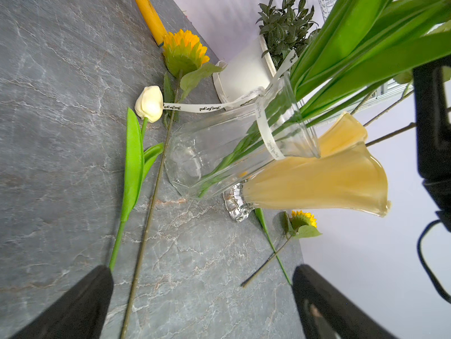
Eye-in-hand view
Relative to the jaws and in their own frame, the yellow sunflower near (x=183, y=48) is 24 mm to the left, 109 mm up and 296 mm forward.
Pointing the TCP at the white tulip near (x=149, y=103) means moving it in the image up.
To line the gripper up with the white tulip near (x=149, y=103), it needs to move 63 mm to the left.
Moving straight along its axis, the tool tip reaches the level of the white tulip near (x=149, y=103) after 189 mm.
